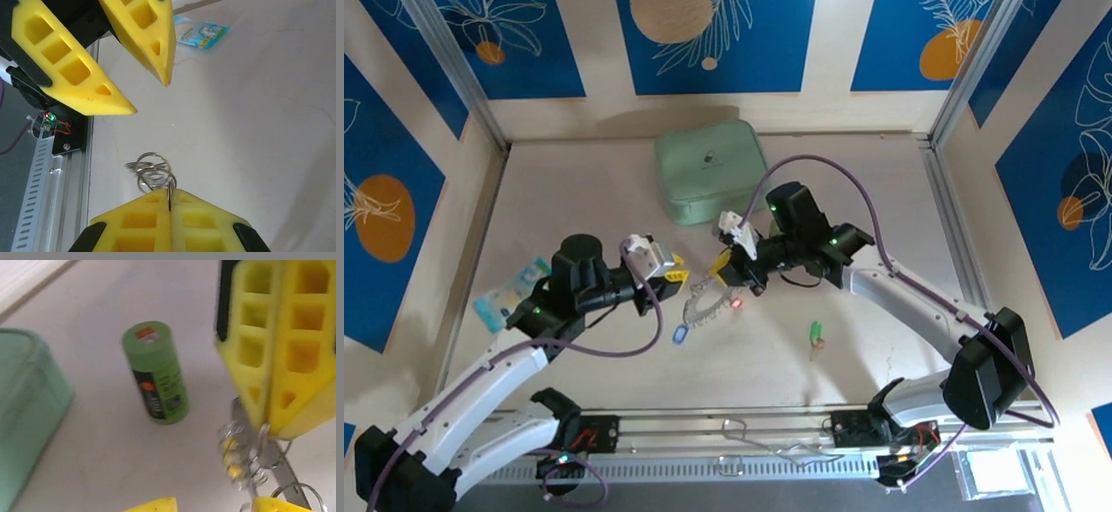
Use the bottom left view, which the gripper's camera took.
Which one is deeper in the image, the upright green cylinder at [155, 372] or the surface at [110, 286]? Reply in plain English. Looking at the surface at [110, 286] and the upright green cylinder at [155, 372], the one further back is the surface at [110, 286].
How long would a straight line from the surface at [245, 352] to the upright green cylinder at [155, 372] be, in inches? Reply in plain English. The upright green cylinder at [155, 372] lies at a distance from the surface at [245, 352] of about 9.5 inches.
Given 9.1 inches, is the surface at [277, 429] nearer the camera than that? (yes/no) yes
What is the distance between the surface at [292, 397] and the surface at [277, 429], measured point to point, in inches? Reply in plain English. The direct distance between the surface at [292, 397] and the surface at [277, 429] works out to 0.5 inches.
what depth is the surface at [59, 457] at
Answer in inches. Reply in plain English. Looking through the camera, the surface at [59, 457] is about 16.8 inches away.
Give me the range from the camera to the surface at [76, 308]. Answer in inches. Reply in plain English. The surface at [76, 308] appears at a camera distance of 25.0 inches.
